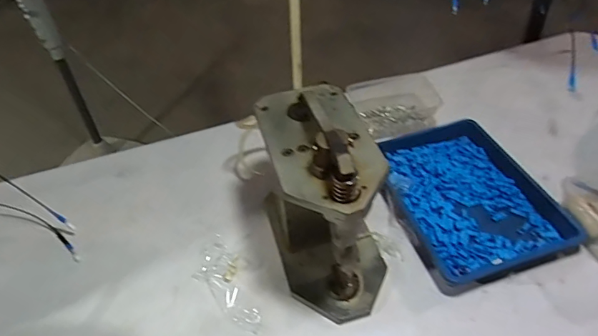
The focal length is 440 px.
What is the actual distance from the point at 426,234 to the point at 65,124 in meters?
2.003

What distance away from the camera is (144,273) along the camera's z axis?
0.705 metres

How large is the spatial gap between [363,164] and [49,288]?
0.534 meters

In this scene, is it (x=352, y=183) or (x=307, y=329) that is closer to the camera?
(x=352, y=183)

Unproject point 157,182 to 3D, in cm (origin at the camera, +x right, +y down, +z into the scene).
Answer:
(-27.7, 2.9, 85.0)

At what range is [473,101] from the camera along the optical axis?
3.138 ft

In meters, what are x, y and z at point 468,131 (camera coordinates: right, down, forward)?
(0.331, -0.070, 0.847)

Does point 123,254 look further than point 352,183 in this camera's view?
Yes

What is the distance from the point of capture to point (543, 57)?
3.523ft

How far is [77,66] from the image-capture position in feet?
5.301

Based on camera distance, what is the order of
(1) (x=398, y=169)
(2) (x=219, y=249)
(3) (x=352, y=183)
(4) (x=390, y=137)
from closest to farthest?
(3) (x=352, y=183) → (2) (x=219, y=249) → (1) (x=398, y=169) → (4) (x=390, y=137)

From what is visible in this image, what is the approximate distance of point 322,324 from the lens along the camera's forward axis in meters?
0.614

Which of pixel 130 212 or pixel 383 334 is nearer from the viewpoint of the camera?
pixel 383 334

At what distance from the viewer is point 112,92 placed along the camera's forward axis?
1714 millimetres

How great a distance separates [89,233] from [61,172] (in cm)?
13.7

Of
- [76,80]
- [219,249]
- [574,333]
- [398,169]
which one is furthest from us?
[76,80]

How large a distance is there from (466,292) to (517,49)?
72.6 centimetres

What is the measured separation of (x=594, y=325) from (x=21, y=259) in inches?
34.47

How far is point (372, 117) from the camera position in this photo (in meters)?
0.914

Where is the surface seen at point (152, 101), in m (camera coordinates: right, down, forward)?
(-0.757, -0.341, 2.246)

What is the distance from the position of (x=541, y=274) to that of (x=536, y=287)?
0.027 m

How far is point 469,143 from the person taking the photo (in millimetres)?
843

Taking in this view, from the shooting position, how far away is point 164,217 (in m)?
0.798
